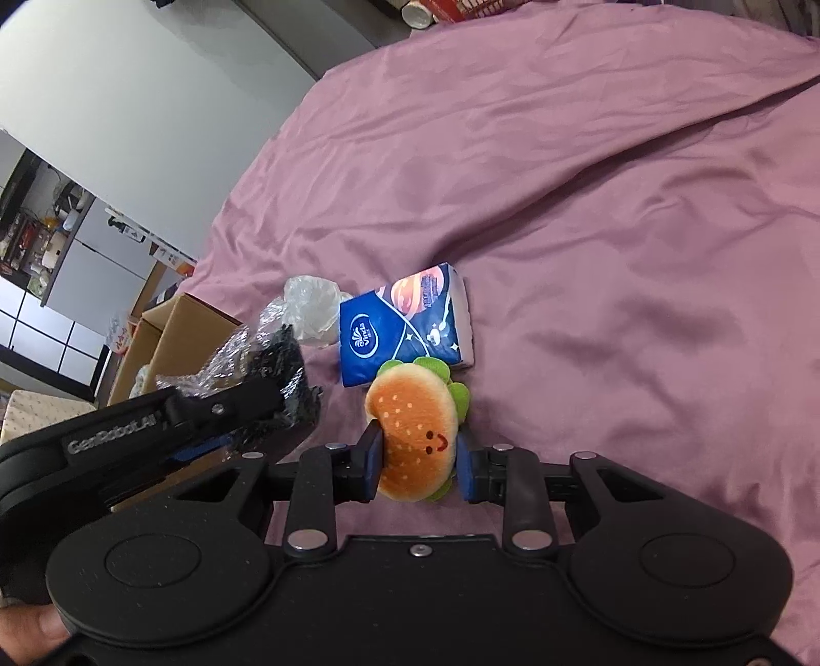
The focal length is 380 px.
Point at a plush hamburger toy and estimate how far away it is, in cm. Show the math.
Location: (419, 410)
Endpoints: (413, 363), (428, 497)
Size in pixels = √((428 − 413)² + (497 − 363)²) = 135 px
True size ≈ 5.0 cm
Depth = focal length × true size ÷ size in pixels = 380 × 5.0 ÷ 135 = 14.1 cm
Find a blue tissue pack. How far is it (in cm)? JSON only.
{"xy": [405, 320], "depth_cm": 18.5}
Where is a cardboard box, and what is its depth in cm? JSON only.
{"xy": [178, 334], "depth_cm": 22.5}
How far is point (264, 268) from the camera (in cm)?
34.6
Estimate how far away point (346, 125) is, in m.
0.384
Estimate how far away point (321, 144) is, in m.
0.400
